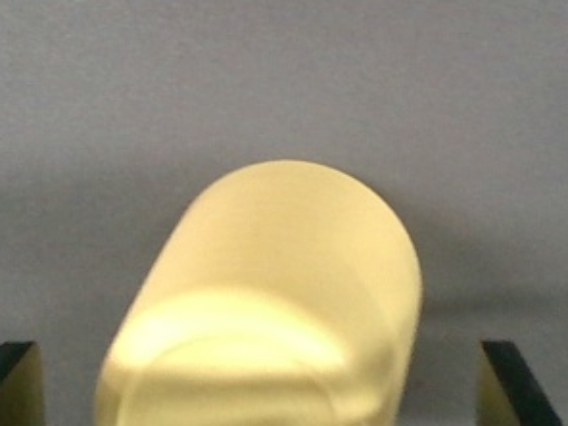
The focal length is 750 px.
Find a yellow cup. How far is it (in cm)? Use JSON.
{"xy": [256, 367], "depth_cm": 13.5}
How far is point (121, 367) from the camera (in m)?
0.141
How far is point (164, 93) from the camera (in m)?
0.218
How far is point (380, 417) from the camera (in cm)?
14.1
